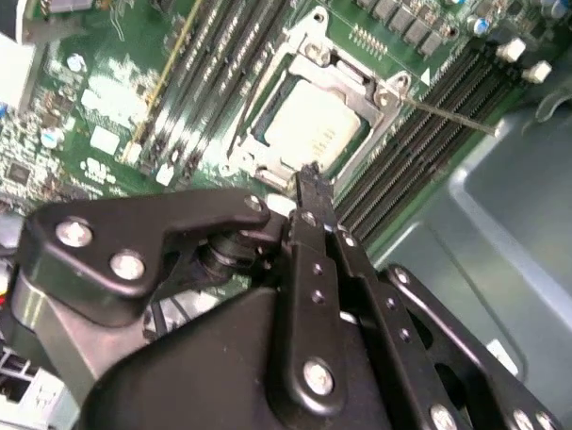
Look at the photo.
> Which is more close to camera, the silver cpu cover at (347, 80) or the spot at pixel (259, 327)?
The spot at pixel (259, 327).
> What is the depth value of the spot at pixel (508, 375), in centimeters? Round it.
10 centimeters.
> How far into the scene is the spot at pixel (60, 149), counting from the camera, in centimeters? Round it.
21 centimeters.
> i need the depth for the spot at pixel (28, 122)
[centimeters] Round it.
20 centimeters.
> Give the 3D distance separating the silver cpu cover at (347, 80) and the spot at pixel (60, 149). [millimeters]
164 millimeters.
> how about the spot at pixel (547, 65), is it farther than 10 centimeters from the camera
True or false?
True.
